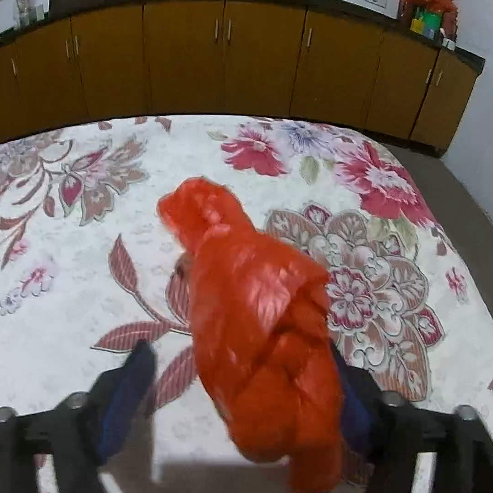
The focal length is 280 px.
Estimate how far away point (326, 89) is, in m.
1.161
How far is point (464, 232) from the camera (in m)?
0.993
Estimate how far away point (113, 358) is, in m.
0.113
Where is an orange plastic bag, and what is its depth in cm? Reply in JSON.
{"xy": [259, 303], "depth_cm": 7.3}
